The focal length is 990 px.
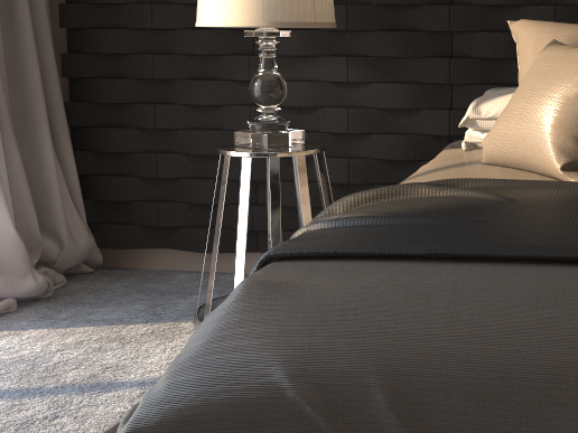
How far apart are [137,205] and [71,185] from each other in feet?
0.86

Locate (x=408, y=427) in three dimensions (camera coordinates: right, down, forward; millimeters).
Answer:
(190, 336, 1597)

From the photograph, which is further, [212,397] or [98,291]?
[98,291]

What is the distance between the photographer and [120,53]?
13.5 ft

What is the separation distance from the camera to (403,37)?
369cm

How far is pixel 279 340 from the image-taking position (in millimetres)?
1728

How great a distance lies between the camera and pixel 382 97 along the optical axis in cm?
378

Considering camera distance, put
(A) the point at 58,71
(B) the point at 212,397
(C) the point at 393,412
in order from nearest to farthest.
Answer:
(C) the point at 393,412 < (B) the point at 212,397 < (A) the point at 58,71

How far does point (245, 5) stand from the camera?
3.16 m

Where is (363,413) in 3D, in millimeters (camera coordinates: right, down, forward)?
(122, 317, 1633)

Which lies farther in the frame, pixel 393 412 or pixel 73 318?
pixel 73 318

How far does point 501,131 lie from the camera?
2.67 metres

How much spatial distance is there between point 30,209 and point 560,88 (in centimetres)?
218

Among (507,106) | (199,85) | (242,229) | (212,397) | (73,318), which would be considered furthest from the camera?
(199,85)

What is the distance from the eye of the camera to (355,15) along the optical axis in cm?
375

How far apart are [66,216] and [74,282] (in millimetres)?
270

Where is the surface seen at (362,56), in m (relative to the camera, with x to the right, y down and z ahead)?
(0.28, -0.62, 3.80)

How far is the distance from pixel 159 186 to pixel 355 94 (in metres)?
0.92

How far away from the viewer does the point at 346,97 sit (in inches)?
152

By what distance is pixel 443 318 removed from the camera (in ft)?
5.43

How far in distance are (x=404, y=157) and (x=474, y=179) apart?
1429 mm

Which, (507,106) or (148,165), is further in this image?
(148,165)

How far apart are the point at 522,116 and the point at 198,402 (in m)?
1.28
